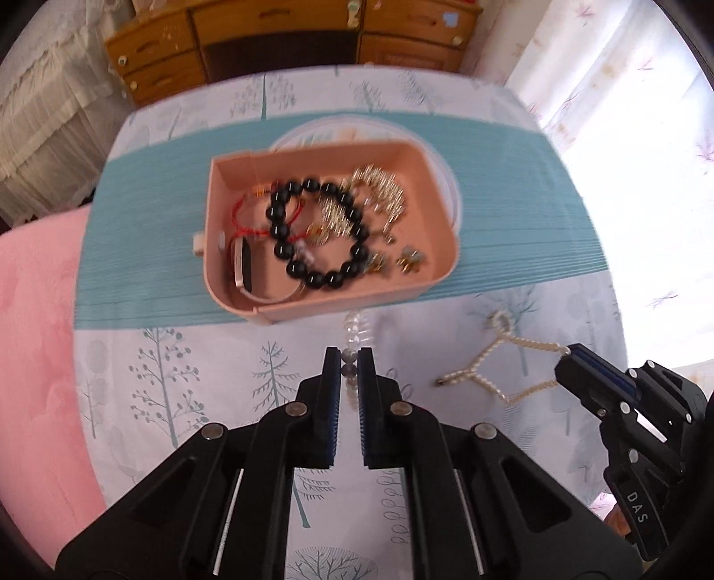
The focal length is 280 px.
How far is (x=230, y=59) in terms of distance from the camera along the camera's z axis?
1.988ft

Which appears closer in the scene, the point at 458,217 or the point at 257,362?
the point at 257,362

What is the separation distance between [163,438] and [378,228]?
0.270 m

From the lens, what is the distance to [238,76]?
0.687 m

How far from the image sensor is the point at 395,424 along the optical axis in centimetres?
7.5

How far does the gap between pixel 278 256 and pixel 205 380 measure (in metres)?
0.118

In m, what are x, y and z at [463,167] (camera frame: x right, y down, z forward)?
(0.127, -0.126, 0.269)

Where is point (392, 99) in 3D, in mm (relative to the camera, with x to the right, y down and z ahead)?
(54, -234, 296)

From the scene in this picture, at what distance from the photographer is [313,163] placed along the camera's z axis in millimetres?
222

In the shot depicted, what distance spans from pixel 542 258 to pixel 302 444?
292 millimetres

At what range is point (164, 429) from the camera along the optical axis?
17.0 cm

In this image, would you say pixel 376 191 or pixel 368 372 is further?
pixel 376 191

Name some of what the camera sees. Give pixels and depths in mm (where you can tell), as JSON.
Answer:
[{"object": "table", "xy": [178, 379], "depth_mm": 185}, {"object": "pink plastic tray", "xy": [428, 285], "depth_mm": 178}, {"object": "slim pearl necklace", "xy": [504, 362]}]

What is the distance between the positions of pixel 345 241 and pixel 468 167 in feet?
0.562

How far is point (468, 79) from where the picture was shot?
339 mm

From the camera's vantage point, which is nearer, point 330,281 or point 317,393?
point 317,393

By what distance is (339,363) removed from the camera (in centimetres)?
11.2

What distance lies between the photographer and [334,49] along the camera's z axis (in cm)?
62.9
